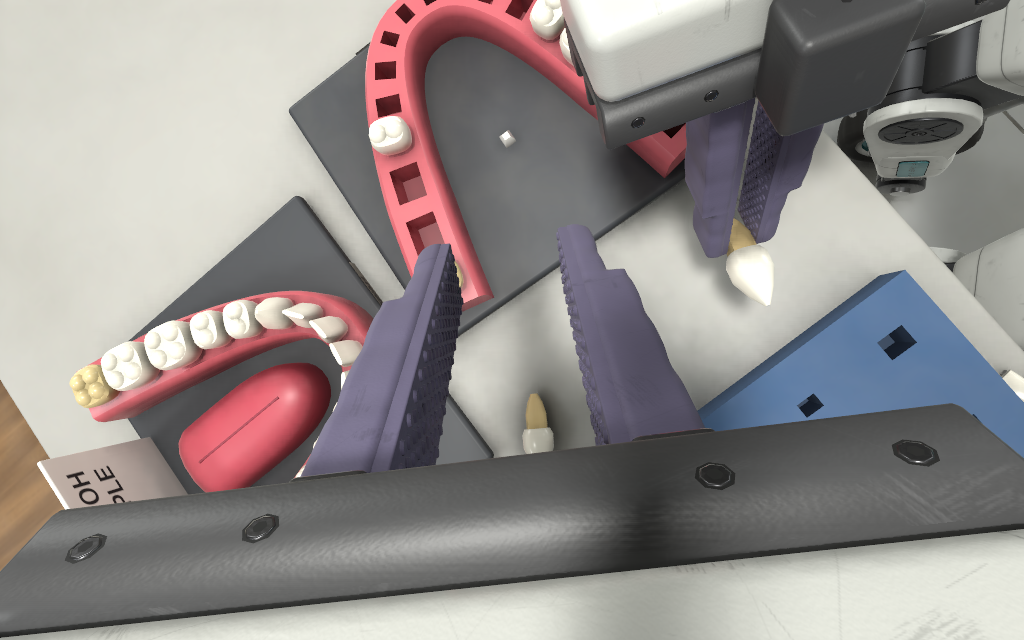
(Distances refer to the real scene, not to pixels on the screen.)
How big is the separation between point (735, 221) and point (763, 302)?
0.159 ft

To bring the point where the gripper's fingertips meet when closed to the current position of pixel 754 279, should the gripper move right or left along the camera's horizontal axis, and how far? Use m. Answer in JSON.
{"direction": "right", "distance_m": 0.125}

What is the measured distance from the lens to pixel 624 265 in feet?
1.306

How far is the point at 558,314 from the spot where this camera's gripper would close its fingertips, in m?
0.200

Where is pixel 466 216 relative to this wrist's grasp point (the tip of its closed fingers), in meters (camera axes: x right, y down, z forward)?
(-0.031, -0.054, 0.197)

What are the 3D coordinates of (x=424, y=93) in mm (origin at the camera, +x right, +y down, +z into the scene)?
(-63, -162, 410)

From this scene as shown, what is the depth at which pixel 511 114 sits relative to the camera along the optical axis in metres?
0.401

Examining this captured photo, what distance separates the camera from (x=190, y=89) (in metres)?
0.455

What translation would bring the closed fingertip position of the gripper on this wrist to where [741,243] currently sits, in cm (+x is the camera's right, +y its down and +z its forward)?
(12.3, -2.1, 9.5)

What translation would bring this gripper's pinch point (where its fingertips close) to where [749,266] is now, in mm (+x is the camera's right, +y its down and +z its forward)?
(122, -8, 84)

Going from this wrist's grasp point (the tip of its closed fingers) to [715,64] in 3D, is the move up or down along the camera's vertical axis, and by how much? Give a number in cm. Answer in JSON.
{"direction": "up", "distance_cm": 5.7}

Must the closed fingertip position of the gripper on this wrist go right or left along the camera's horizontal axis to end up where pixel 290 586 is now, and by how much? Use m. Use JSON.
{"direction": "left", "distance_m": 0.024}

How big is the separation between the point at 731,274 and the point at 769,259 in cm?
2.0

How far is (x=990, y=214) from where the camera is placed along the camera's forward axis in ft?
3.493

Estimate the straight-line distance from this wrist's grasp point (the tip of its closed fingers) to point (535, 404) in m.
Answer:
0.203

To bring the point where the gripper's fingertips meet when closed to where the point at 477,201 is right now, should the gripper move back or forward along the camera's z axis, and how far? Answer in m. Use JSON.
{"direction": "forward", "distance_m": 0.196}

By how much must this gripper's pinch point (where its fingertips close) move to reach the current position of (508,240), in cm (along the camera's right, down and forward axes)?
(-0.1, -3.6, 19.2)

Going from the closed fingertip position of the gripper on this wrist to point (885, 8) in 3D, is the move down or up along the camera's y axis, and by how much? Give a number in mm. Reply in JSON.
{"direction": "up", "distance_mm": 58}

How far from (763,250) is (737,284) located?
0.84 inches

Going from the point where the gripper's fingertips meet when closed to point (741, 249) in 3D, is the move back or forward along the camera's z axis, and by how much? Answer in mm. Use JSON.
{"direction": "forward", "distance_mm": 91}
